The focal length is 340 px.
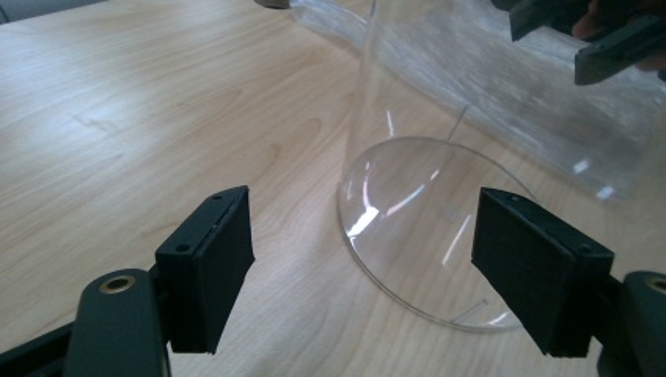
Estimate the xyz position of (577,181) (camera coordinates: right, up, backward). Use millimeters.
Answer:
(184, 6, -255)

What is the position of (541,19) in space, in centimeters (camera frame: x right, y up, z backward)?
(15.1, 12.3, -24.5)

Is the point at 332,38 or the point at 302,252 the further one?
the point at 332,38

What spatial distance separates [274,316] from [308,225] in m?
0.05

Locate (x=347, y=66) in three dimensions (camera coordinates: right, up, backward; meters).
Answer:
(0.013, 0.111, -0.310)

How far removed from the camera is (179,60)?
10.92 inches

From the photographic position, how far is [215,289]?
74 millimetres

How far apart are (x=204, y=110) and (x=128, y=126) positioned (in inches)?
1.96

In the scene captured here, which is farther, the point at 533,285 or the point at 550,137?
the point at 550,137

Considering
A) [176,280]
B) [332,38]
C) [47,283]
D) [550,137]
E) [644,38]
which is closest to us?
[176,280]

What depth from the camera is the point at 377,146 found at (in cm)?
24.5

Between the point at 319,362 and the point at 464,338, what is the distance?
7.1 cm

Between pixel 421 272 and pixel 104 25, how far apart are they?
327 mm

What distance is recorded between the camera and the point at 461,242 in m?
0.20

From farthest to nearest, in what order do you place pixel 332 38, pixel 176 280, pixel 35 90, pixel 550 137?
pixel 332 38 → pixel 550 137 → pixel 35 90 → pixel 176 280

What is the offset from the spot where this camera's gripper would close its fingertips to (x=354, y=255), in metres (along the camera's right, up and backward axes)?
(0.002, -0.029, -0.072)

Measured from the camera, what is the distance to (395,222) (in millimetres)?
204

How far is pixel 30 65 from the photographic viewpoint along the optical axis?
245 millimetres

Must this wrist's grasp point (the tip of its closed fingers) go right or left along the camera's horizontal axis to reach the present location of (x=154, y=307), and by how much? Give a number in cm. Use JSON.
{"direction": "left", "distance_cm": 4.1}

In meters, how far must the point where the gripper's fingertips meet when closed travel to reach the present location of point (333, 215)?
0.09

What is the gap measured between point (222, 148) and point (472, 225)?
0.543 ft

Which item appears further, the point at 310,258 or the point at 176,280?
the point at 310,258

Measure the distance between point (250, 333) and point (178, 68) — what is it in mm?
217

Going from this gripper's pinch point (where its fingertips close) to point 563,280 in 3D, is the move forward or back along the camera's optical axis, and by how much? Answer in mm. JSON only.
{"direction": "back", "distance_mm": 46}

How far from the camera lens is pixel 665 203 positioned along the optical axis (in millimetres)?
254

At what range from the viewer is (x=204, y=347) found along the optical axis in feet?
0.23

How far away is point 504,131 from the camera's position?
0.28 m
